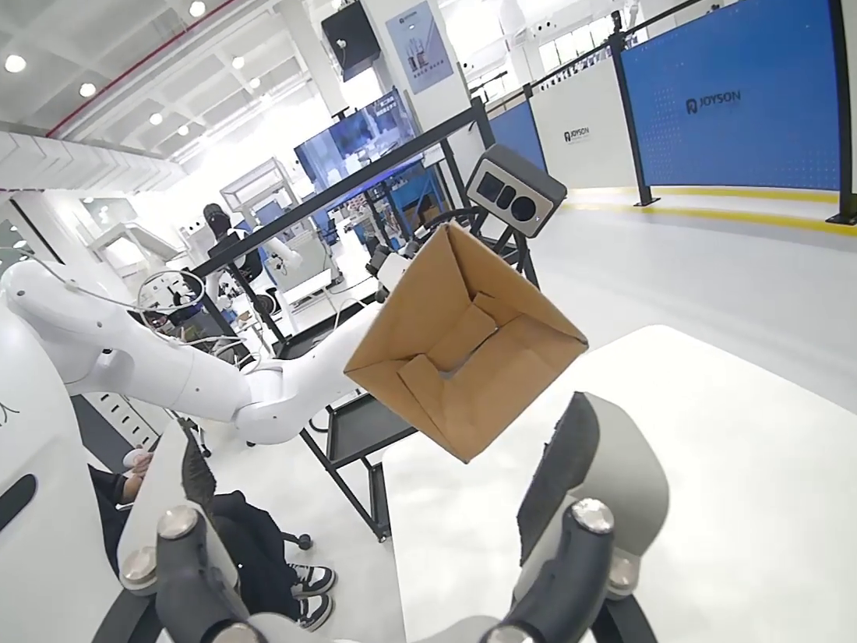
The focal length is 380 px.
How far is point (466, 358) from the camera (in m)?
0.202
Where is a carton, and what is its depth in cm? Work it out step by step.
Position in the image: (459, 343)
Endpoints: (408, 421), (522, 276)
Size in pixels = √((522 − 408)² + (421 − 276)²) = 184 px
Real size ≈ 9.0 cm
Distance = focal length × real size ÷ size in pixels = 380 × 9.0 ÷ 184 = 18.6 cm
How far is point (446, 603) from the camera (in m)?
0.459
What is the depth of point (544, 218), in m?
0.275
